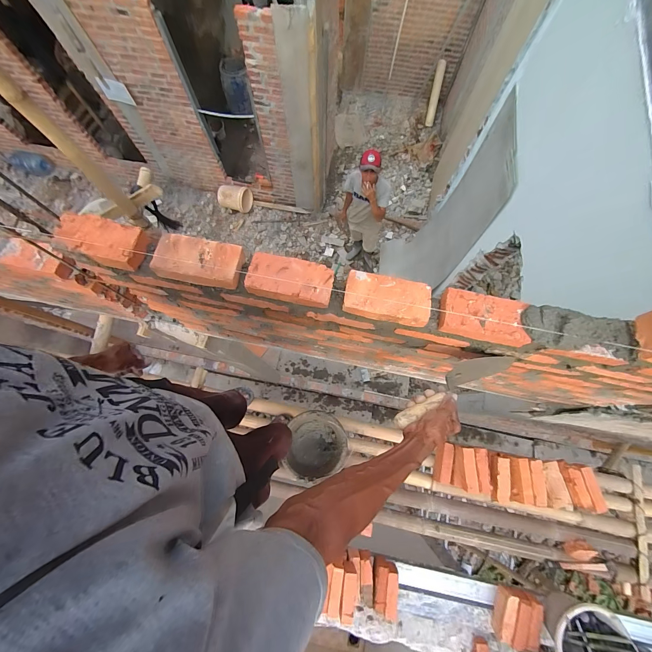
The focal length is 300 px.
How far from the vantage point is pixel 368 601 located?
1.190m

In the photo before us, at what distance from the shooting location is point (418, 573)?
131.0 centimetres

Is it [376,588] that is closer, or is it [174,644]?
[174,644]

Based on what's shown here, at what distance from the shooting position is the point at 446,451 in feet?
4.352

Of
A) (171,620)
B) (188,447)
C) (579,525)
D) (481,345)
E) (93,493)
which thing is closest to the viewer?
(171,620)

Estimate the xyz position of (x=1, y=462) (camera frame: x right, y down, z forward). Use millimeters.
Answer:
(-165, 69, 152)

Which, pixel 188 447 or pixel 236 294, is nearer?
pixel 188 447

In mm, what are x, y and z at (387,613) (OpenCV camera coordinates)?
(247, 1155, 1201)

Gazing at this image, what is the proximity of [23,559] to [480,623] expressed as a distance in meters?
1.846

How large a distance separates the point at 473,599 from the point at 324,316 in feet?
4.920

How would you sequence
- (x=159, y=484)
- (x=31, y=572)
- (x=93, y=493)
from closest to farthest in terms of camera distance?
(x=31, y=572) < (x=93, y=493) < (x=159, y=484)

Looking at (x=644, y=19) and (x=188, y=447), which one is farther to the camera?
(x=644, y=19)

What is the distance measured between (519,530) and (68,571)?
1.742 meters

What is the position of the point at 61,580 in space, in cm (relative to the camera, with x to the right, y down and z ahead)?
(-12.1, 11.6, 13.7)

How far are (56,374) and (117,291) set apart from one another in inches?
34.00

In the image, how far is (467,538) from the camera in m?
1.277

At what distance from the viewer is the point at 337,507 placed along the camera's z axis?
0.388 metres

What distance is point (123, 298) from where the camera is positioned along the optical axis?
1012 millimetres

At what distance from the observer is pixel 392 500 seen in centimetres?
136.1

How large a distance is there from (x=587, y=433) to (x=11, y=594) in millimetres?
2730

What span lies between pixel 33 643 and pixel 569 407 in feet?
4.587

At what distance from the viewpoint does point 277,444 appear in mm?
765

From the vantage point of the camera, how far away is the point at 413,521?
131.1 cm
